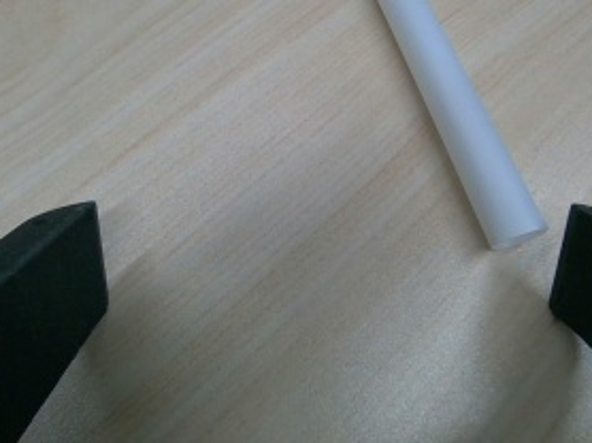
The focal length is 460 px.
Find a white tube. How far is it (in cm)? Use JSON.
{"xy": [507, 214], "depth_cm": 9.9}
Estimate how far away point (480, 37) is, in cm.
13.4
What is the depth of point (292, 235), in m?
0.107
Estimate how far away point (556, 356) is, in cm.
9.5
